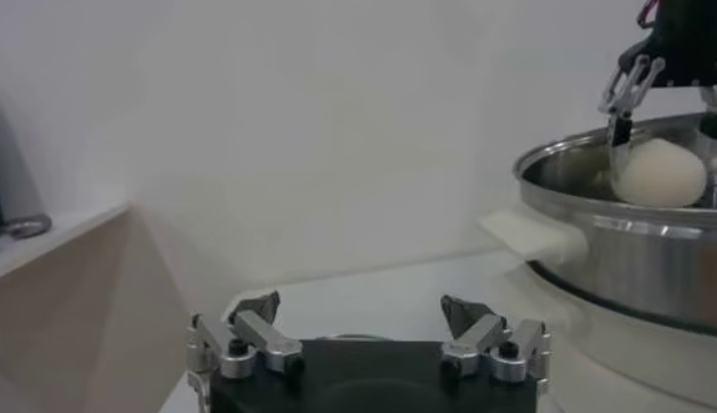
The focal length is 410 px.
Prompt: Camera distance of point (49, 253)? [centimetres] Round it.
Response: 78

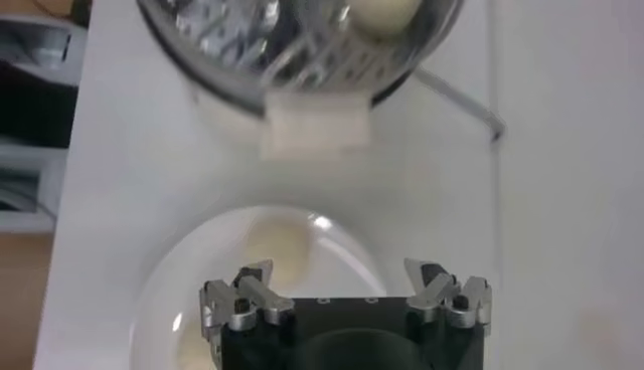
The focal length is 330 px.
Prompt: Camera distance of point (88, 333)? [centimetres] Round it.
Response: 37

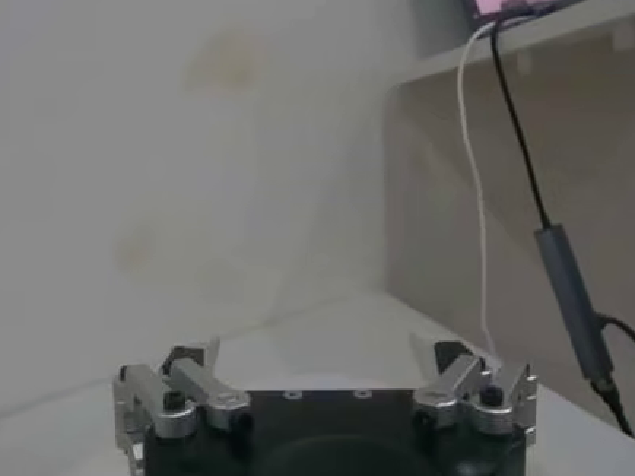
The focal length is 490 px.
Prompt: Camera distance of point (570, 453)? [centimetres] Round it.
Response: 29

